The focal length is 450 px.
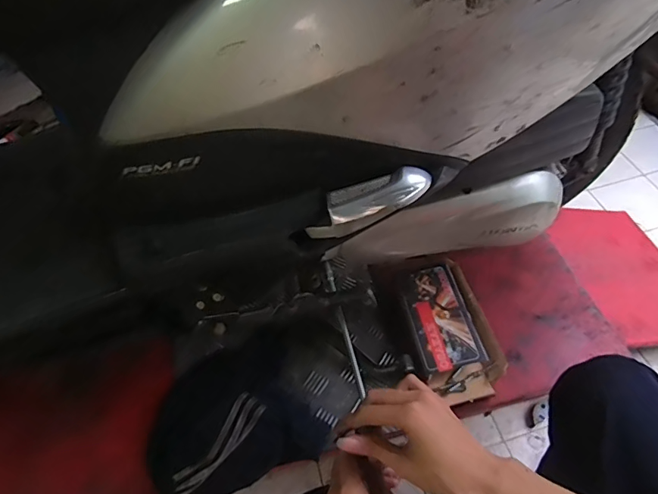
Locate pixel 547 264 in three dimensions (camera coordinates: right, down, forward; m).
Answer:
(0.456, 0.037, 0.913)

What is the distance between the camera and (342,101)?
379 mm

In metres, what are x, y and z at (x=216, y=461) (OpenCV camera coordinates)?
(-0.171, 0.328, 0.705)

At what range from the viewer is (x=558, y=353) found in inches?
30.68

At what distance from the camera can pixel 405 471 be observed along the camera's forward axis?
1.276 ft

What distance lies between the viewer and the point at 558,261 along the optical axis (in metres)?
0.92

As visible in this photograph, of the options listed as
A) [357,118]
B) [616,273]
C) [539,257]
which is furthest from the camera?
[616,273]

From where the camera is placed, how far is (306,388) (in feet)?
2.63

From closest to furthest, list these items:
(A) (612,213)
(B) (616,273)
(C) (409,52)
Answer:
(C) (409,52) → (B) (616,273) → (A) (612,213)

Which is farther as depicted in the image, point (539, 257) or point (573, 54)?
point (539, 257)

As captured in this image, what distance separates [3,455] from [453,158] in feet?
3.10

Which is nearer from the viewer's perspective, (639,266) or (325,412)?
(325,412)

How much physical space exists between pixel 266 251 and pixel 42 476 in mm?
683

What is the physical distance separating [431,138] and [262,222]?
0.621 ft

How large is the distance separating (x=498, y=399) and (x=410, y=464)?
1.372 feet

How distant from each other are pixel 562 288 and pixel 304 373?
0.53 metres

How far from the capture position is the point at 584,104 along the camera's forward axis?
522mm

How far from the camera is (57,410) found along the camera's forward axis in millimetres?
886

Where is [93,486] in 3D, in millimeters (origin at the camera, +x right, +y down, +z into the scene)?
(-402, 411, 801)

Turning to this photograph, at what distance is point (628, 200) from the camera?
4.485 feet

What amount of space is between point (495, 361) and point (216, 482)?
19.44 inches

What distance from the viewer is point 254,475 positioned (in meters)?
0.72

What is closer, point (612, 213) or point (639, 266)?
point (639, 266)
